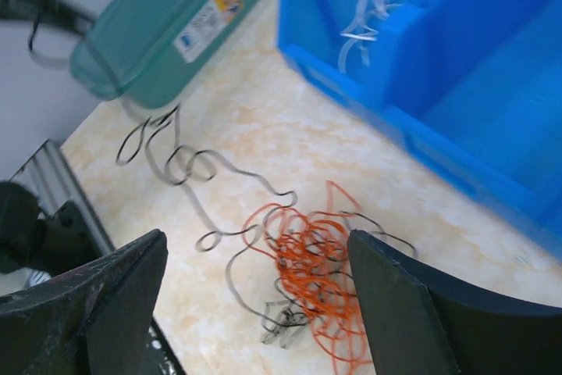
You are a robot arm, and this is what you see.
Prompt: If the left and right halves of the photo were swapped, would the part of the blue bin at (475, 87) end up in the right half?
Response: no

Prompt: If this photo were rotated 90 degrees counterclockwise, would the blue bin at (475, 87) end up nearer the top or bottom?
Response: top

